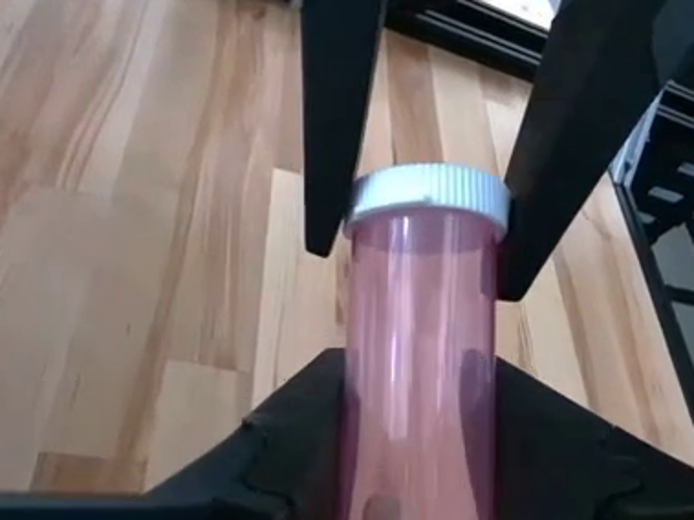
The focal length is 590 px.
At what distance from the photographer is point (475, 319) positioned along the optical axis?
8.9 centimetres

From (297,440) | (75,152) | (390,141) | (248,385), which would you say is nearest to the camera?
(297,440)

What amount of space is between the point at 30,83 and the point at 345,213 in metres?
0.322

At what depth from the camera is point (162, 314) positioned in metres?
0.300

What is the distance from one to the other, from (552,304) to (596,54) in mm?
337

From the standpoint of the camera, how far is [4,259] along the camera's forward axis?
11.17 inches

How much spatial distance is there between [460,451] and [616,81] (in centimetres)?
6.8

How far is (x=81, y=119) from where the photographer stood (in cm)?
34.5

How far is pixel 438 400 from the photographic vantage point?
0.086 meters

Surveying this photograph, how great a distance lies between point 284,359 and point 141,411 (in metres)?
0.075

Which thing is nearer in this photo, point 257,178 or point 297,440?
point 297,440

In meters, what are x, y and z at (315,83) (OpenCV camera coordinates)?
(-0.005, -0.027, 0.093)

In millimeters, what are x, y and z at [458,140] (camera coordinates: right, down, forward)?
(90, -96, 479)

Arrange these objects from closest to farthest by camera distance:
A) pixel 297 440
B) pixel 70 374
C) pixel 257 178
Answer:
pixel 297 440 → pixel 70 374 → pixel 257 178

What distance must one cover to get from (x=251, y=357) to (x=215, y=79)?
20.4 centimetres

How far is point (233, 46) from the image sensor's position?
433mm

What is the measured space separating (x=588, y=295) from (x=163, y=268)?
0.993ft

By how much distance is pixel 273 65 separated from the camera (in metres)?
0.439

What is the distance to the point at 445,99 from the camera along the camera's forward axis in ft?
1.651

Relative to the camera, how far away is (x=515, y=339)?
1.259ft

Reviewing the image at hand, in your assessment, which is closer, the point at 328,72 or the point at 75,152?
the point at 328,72

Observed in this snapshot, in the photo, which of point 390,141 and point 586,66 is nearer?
point 586,66

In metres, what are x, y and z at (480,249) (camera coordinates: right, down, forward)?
(0.021, -0.002, 0.091)
